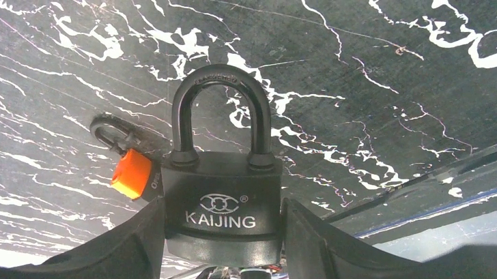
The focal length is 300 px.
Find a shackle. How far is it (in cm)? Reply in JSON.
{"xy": [221, 74], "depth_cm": 11.1}
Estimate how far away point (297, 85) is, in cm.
21.8
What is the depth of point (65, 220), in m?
0.44
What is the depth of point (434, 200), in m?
0.37
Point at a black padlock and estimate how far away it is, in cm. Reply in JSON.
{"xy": [223, 228], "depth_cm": 13.2}
